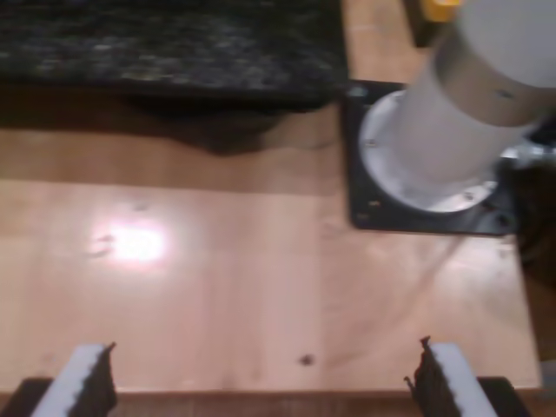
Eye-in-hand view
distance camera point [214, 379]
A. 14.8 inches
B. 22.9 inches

A

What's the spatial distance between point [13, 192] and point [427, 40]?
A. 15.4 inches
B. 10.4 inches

A

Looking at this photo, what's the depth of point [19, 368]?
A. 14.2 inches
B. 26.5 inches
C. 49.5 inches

A

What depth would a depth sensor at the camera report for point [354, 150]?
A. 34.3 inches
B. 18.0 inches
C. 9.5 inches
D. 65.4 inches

B

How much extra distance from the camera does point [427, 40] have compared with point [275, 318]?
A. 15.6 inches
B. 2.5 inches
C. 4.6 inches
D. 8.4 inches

C

